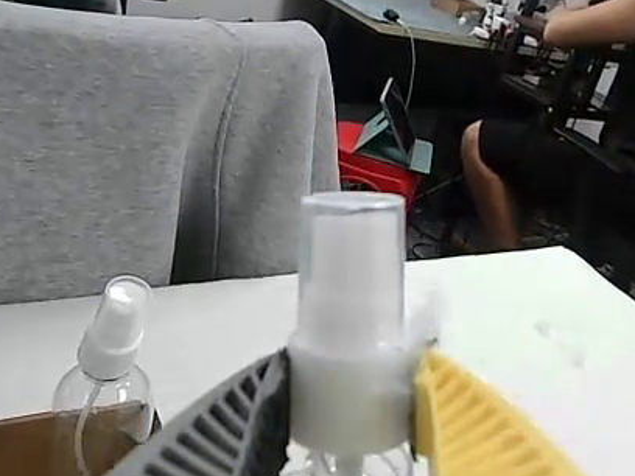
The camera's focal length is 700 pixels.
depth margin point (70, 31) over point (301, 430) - 35 centimeters
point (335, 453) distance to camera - 12 centimeters
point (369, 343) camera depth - 12 centimeters
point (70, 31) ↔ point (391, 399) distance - 42 centimeters
